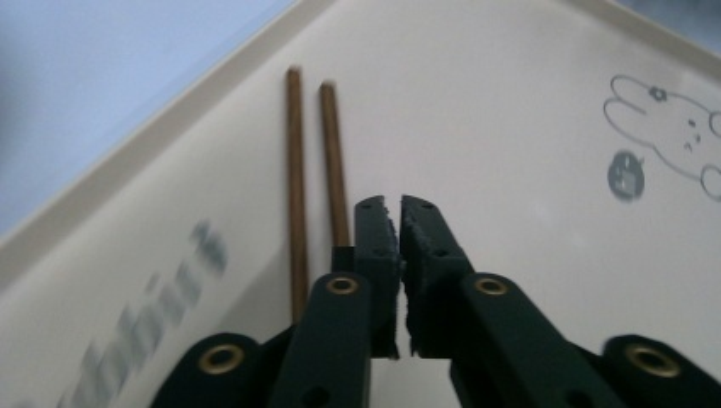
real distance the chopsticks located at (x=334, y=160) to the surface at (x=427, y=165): 4.2 cm
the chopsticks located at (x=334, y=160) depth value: 16.0 cm
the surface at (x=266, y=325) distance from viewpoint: 12.8 cm
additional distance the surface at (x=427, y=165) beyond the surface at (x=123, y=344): 4.8 cm
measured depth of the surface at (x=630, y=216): 17.1 cm
